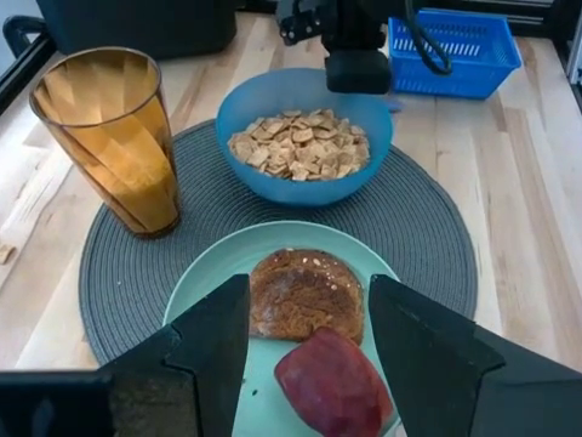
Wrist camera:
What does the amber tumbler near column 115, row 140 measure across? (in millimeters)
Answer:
The span of the amber tumbler near column 115, row 140 from edge to edge is 78 millimeters.
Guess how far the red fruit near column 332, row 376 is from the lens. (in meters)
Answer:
The distance from the camera to the red fruit near column 332, row 376 is 0.259 meters.
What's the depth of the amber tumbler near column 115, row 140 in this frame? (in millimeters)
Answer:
The camera is separated from the amber tumbler near column 115, row 140 by 266 millimeters.
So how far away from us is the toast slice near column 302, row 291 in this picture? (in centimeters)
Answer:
The toast slice near column 302, row 291 has a depth from the camera of 32.4 centimeters.
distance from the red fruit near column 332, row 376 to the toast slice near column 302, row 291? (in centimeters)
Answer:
The red fruit near column 332, row 376 and the toast slice near column 302, row 291 sit about 8.1 centimeters from each other.
